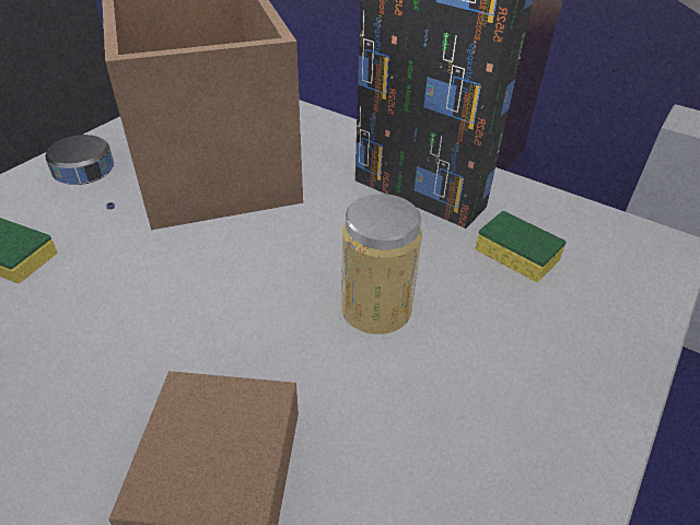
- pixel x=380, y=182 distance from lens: 79.2 cm
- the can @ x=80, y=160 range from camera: 78.3 cm
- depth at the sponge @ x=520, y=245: 67.4 cm
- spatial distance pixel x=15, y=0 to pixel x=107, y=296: 75.4 cm
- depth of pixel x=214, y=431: 46.3 cm
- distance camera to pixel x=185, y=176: 69.6 cm
